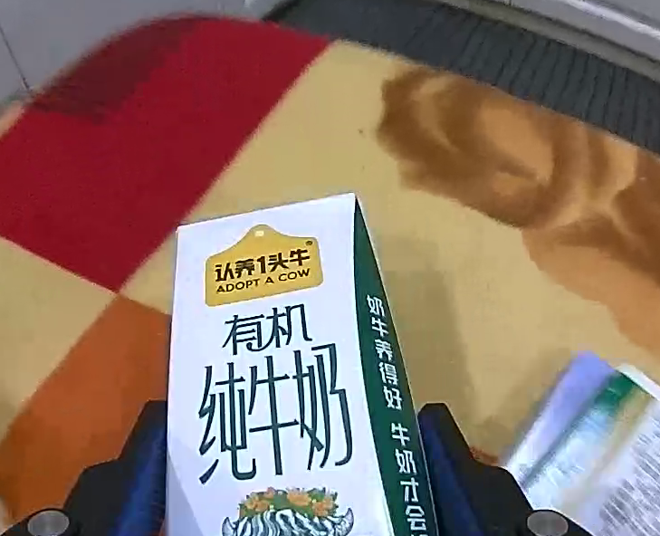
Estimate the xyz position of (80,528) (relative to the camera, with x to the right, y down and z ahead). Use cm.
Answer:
(-3.8, 4.0, 7.3)

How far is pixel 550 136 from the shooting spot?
9.04 inches

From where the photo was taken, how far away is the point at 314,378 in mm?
104

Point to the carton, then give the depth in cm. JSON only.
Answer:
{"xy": [282, 449], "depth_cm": 9.7}

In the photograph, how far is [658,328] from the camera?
0.572ft

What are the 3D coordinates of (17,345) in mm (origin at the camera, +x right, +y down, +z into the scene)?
(-113, 28, 179)

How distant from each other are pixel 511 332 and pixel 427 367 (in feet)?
0.10

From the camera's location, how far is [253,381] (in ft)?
0.35

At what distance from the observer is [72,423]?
162mm

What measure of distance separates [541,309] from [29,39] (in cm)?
71.9

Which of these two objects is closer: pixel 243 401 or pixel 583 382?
pixel 243 401

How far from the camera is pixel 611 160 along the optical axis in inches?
8.70

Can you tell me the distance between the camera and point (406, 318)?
18.1 centimetres

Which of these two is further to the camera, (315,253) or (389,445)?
(315,253)

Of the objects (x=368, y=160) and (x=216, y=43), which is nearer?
(x=368, y=160)

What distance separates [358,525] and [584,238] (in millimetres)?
154

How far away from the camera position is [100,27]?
72.7 cm

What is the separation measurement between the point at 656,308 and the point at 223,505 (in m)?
0.17
